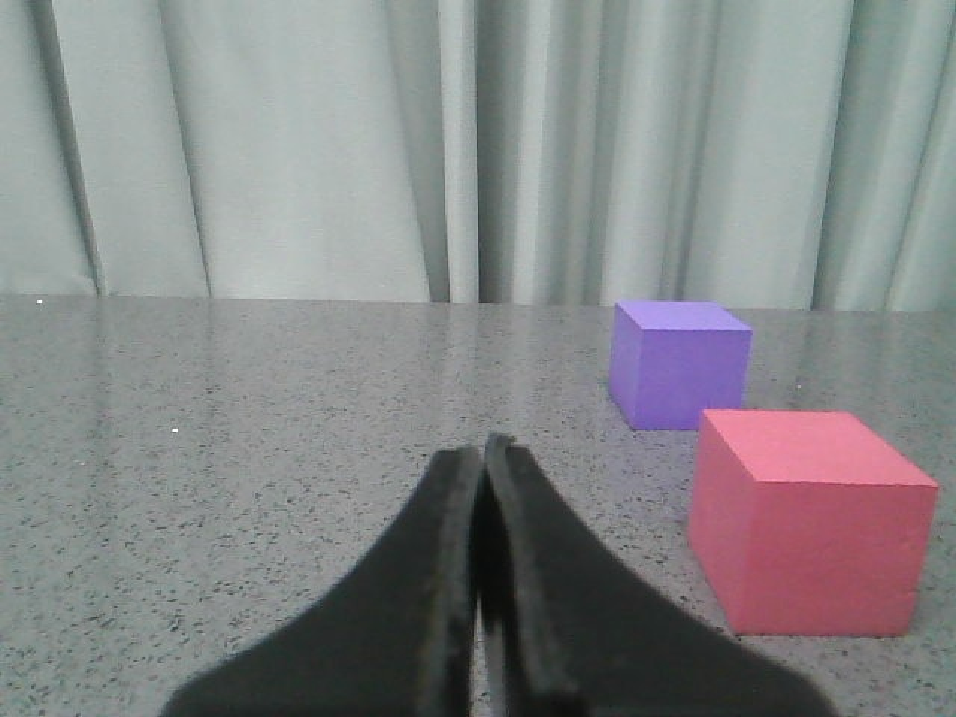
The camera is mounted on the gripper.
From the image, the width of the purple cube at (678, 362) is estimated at 3.2 inches.
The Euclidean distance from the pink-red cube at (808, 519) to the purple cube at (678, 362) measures 6.6 inches.
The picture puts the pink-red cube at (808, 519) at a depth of 9.4 inches.
